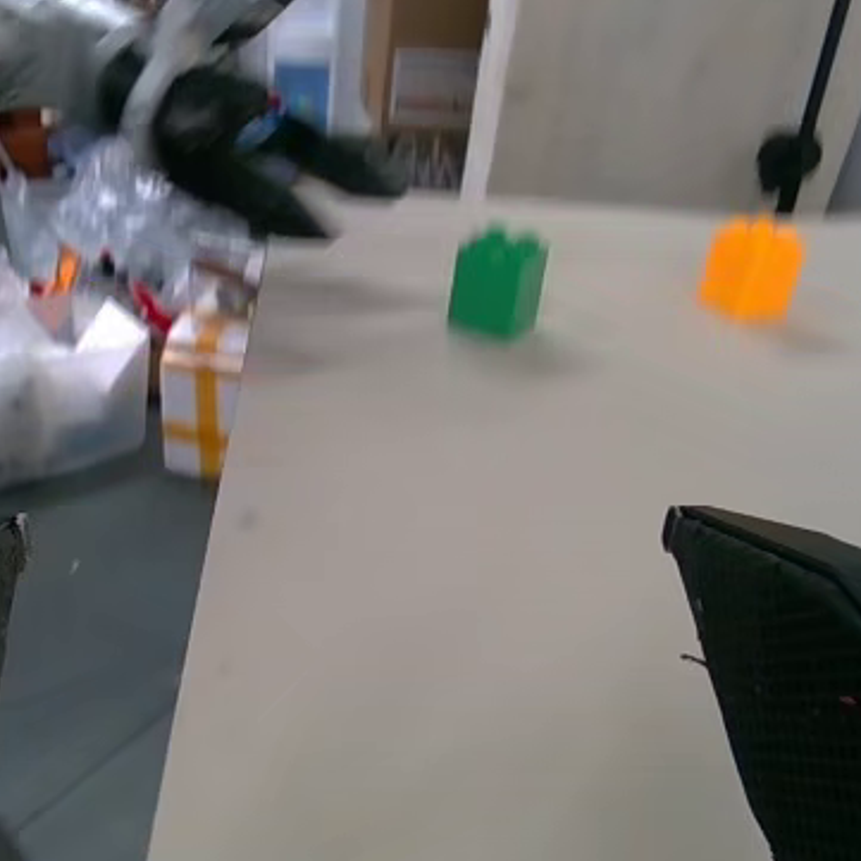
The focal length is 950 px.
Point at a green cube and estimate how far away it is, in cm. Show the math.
Pixel: (497, 287)
Endpoints: (489, 334), (506, 235)
Apparent span = √((506 − 489)² + (334 − 235)²) = 100 px
Physical span ≈ 4.4 cm
Depth = focal length × physical span / apparent span = 950 × 4.4 / 100 = 41.8 cm
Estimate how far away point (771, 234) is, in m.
0.461
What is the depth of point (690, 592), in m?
0.103
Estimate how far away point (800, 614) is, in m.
0.078
